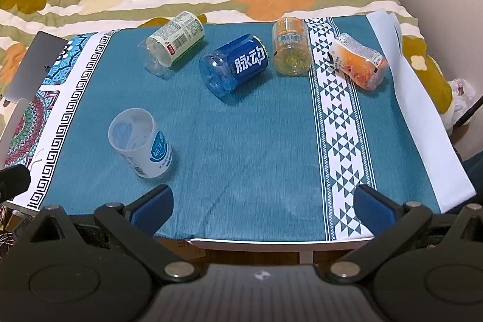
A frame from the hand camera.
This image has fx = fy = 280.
<question>Estimate the distance from the camera to the translucent white cup. I need it in centimeters.</question>
<answer>About 32.1 cm</answer>
<question>What's the actual width across the blue bottle in centimeters?</question>
<answer>About 5.8 cm</answer>
<question>real length of the blue bottle in centimeters?</question>
<answer>About 10.0 cm</answer>
